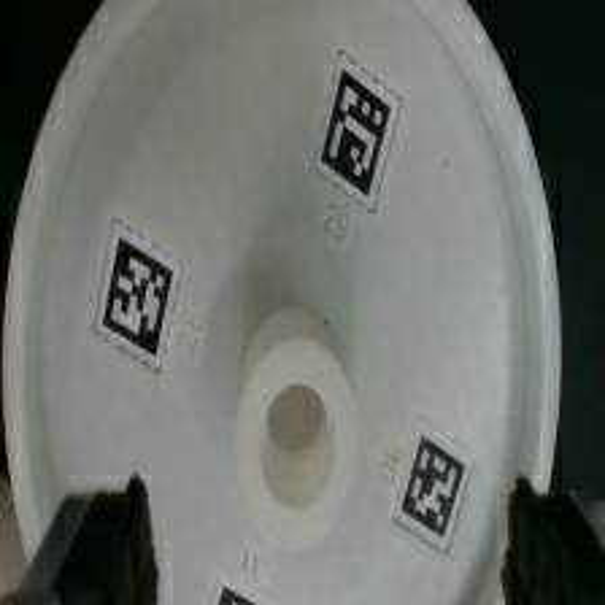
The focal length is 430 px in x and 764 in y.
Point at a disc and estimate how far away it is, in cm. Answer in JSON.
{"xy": [287, 268], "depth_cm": 16.0}
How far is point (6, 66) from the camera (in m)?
0.15
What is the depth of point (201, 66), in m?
0.15
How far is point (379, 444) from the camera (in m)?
0.17
